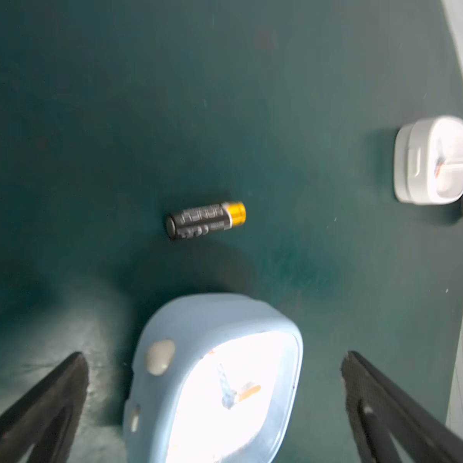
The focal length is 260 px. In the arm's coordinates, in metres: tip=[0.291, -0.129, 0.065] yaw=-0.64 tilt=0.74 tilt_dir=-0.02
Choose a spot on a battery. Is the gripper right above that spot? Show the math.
Battery: pixel (193, 222)
Where the gripper would land: (194, 353)
Offset right in the picture ~ 0.020 m
Offset up in the picture ~ 0.049 m
Picture right, in the arm's axes = (cos(yaw), sin(yaw)) = (cos(-0.64), sin(-0.64)) = (0.802, -0.597)
Picture up, in the arm's axes = (-sin(yaw), cos(yaw)) = (0.597, 0.802)
Move = offset right * picture right + offset up * picture up = 0.020 * (0.802, -0.597) + 0.049 * (0.597, 0.802) = (0.045, 0.027) m
Target = tip + move = (0.291, -0.129) + (0.045, 0.027) = (0.336, -0.102) m
Distance to move = sqrt(0.045**2 + 0.027**2) = 0.052 m
Lined up (within 0.02 m)? 0.052 >= 0.02, so no
